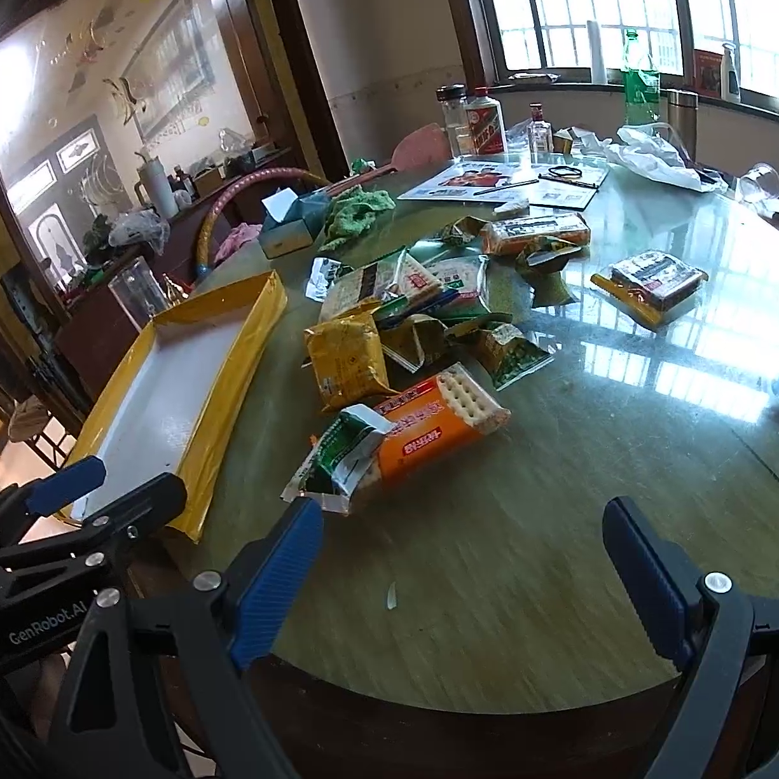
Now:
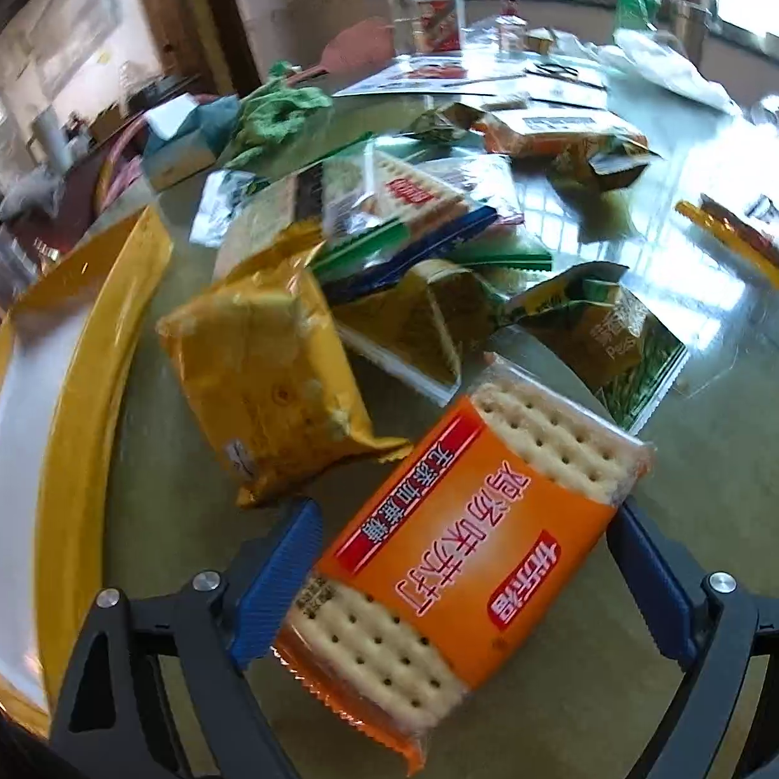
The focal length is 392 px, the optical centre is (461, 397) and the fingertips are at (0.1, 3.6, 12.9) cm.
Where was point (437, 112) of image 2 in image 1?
[454, 224]
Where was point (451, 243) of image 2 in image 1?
[434, 307]
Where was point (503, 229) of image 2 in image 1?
[466, 300]
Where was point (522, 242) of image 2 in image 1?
[479, 307]
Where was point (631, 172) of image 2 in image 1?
[556, 261]
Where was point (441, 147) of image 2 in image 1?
[457, 248]
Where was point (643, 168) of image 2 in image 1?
[569, 255]
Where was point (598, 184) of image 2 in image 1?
[537, 270]
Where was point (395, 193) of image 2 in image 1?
[411, 281]
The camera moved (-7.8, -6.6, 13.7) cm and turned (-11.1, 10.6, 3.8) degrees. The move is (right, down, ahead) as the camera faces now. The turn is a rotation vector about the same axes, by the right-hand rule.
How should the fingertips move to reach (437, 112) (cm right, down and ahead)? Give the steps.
Same point in image 1: (454, 224)
Lens distortion: large, but it mostly cancels out here
With the camera's turn undone = (454, 224) rotated by (11.1, -10.6, -3.8) degrees = (359, 121)
Parallax in x = 359 − 437 = -78 px
Pixels from centre = 359 − 461 = -102 px
Depth = (focal length × move right − pixels from centre × move ahead) ÷ parallax = (392 × (-7.8) − (-102) × 13.7) ÷ (-78) = (-3057.6 − (-1397.4)) ÷ (-78) = -1660.2 ÷ (-78) = 21.3 cm
Right of the camera ≈ -1.7 cm
Down from the camera ≈ -19.2 cm
From the fingertips = (right, down, depth) − fingertips = (-1.7, -19.2, 21.3) − (0.1, 3.6, 12.9) = (-1.8, -22.8, 8.4) cm
Between the fingers? no
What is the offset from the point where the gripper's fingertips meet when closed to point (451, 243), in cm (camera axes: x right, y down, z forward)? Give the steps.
Same point in image 1: (434, 307)
Lens distortion: small
With the camera's turn undone = (434, 307) rotated by (11.1, -10.6, -3.8) degrees = (345, 222)
Parallax in x = 345 − 451 = -106 px
Pixels from centre = 345 − 461 = -116 px
Depth = (focal length × move right − pixels from centre × move ahead) ÷ parallax = (392 × (-7.8) − (-116) × 13.7) ÷ (-106) = (-3057.6 − (-1589.2)) ÷ (-106) = -1468.4 ÷ (-106) = 13.9 cm
Right of the camera ≈ -0.4 cm
Down from the camera ≈ -5.8 cm
From the fingertips = (right, down, depth) − fingertips = (-0.4, -5.8, 13.9) − (0.1, 3.6, 12.9) = (-0.5, -9.4, 1.0) cm
Between the fingers? no
